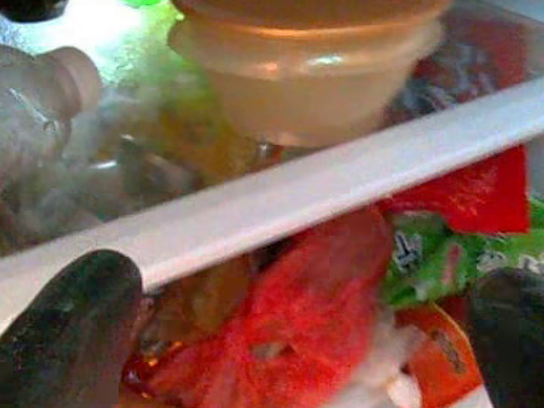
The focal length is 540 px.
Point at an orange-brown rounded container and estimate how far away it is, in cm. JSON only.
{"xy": [308, 40], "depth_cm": 20.4}
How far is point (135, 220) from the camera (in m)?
0.21
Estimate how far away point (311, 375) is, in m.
0.35
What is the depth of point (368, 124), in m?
0.26
